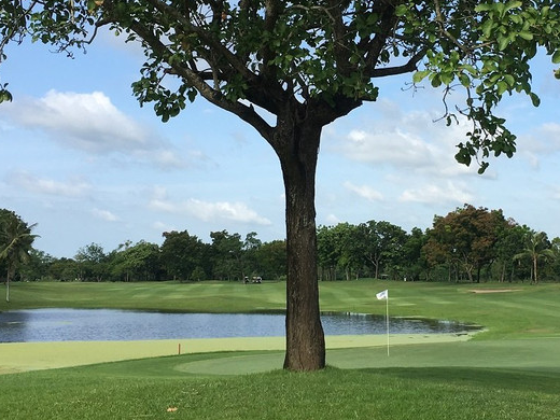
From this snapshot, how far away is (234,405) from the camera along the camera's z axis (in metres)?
10.1

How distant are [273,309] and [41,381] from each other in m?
50.1

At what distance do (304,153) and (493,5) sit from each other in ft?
15.8

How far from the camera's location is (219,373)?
60.7ft

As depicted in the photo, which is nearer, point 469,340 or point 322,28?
point 322,28

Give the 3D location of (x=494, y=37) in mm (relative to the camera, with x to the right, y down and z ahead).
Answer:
(2456, -1976, 8929)

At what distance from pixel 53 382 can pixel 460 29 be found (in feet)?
29.0

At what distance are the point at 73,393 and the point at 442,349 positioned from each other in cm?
1548

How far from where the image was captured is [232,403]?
10.2 metres

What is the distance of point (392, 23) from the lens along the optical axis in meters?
12.2

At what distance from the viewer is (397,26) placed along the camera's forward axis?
12.2 metres

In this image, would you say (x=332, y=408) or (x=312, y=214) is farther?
(x=312, y=214)

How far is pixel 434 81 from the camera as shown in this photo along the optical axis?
28.4 feet

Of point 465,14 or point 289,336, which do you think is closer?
point 465,14

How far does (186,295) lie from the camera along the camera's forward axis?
80.6m

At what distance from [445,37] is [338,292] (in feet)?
220

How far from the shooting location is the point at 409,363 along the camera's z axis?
20.2 m

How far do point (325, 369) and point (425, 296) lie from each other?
189 feet

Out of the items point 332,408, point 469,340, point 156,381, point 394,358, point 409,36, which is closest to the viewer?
point 332,408

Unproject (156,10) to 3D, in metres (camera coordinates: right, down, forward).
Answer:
(-1.82, -2.97, 12.10)

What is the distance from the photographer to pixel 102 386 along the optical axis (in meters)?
12.7

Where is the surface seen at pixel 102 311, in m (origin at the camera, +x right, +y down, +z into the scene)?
(-14.43, 8.27, 70.23)

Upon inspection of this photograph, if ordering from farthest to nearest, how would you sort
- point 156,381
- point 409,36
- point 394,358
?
point 394,358 > point 156,381 > point 409,36
